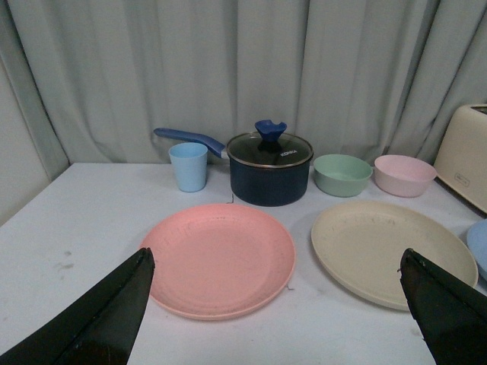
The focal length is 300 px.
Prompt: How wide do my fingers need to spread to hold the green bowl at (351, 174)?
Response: 11.2 cm

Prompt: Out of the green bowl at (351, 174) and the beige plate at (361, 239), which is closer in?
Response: the beige plate

